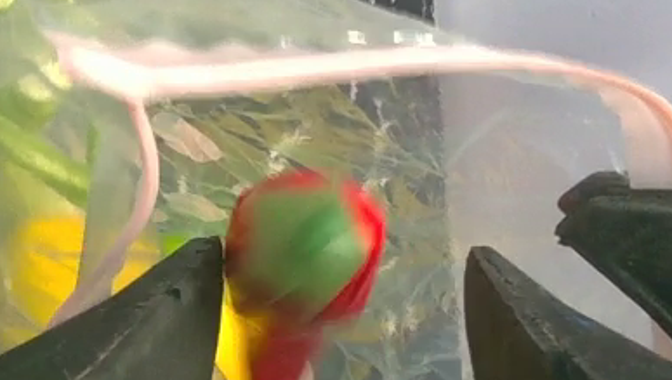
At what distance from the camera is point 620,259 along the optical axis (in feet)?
0.527

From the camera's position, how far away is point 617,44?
0.707 m

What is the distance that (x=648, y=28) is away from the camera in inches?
27.07

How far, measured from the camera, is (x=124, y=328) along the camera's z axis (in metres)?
0.098

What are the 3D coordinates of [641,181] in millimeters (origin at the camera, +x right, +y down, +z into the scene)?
(65, -2, 159)

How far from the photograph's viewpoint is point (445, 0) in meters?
0.816

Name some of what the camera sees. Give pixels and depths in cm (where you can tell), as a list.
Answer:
- yellow fruit (47,264)
- red chili (299,264): 13.9 cm

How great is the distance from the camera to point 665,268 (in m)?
0.158

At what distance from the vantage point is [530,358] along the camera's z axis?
9.8 cm

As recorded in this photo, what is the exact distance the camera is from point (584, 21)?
2.396 feet
